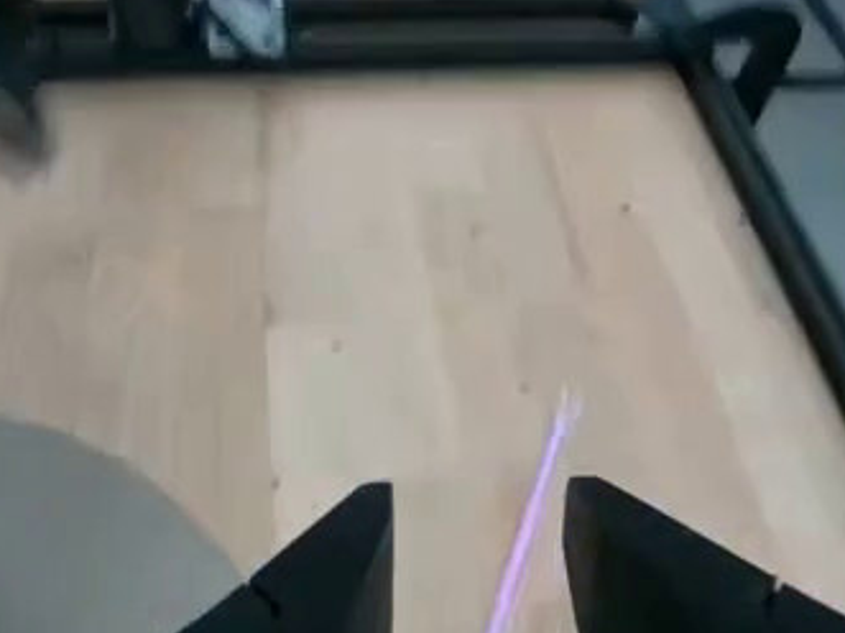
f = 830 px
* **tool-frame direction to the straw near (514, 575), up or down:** Down
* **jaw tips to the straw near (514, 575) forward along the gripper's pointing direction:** 23 cm
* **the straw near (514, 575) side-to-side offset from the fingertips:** Right 4 cm
